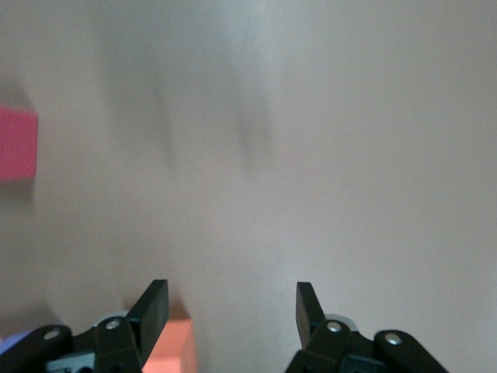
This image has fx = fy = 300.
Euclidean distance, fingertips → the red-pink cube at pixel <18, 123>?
25.6 centimetres
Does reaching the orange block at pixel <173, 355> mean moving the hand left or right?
left
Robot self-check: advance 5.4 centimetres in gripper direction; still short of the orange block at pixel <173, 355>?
yes
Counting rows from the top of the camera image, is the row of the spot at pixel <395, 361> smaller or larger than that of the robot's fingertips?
larger
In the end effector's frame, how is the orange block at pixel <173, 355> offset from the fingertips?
left 5.9 centimetres; down 9.4 centimetres; forward 9.4 centimetres
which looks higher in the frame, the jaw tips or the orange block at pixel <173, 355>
the jaw tips
